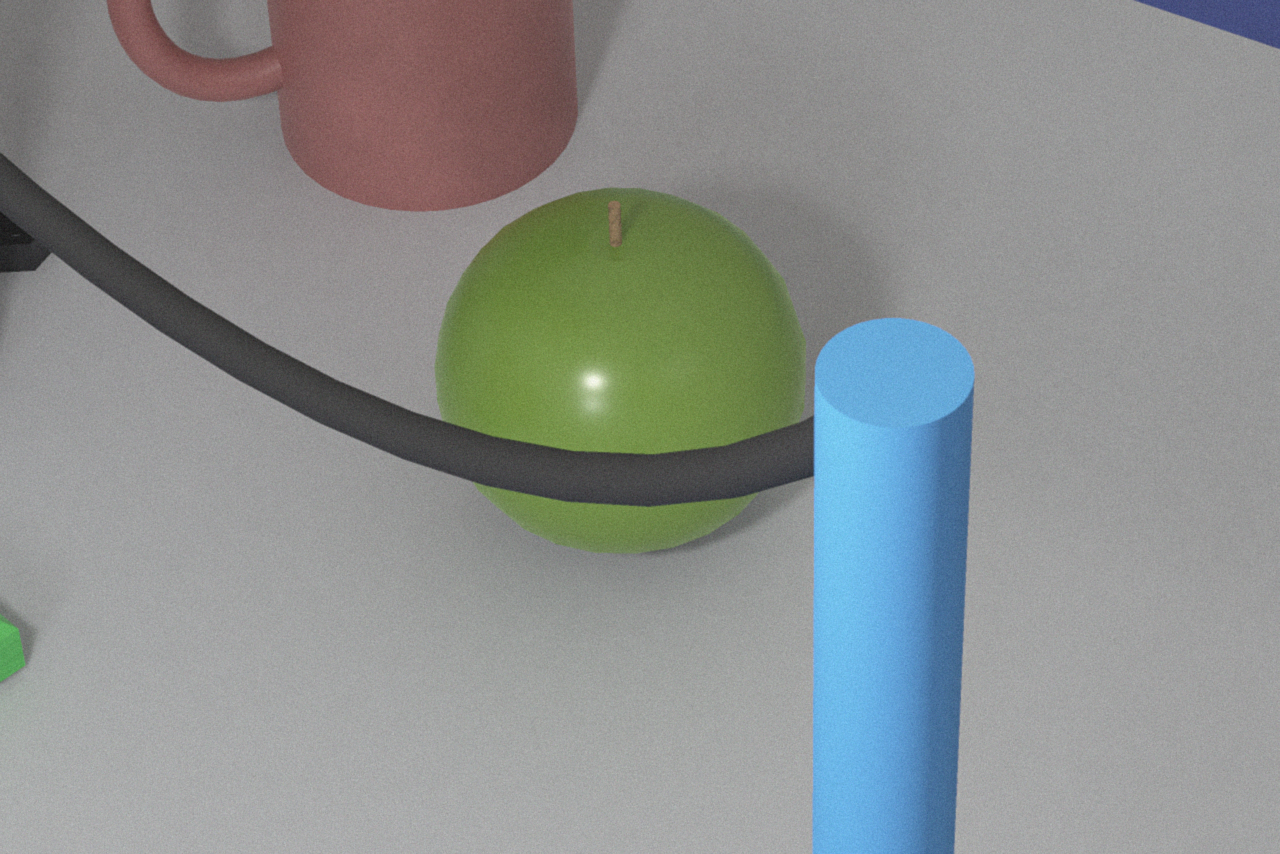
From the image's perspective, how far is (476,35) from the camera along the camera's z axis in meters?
0.915

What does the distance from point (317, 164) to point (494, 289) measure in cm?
13.0

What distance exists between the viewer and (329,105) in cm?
93.3

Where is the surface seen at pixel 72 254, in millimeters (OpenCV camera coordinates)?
(-81, -24, 584)

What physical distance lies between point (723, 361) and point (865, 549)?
1.209 feet

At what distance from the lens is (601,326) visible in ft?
2.690

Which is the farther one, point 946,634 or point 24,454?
point 24,454

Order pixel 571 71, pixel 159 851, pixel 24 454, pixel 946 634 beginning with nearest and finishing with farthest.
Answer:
pixel 946 634 → pixel 159 851 → pixel 24 454 → pixel 571 71

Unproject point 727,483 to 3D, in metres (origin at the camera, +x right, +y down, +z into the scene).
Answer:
(0.010, 0.007, 0.481)

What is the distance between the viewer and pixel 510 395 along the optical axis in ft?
2.706

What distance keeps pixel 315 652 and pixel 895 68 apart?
0.225 meters

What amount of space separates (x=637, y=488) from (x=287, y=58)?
45.6cm

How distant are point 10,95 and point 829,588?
21.76 inches

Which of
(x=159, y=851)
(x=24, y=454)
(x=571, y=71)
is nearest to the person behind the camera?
(x=159, y=851)

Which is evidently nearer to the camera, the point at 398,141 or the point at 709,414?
the point at 709,414

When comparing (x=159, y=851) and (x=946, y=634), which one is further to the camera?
(x=159, y=851)

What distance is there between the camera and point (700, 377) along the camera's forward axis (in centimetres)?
82.1

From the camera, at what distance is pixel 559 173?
0.956 m

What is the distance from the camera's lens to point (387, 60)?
0.917 m

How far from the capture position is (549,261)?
830 mm

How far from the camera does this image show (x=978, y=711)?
83.3 centimetres

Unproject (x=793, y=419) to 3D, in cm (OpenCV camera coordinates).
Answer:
(3.2, -0.2, 84.5)
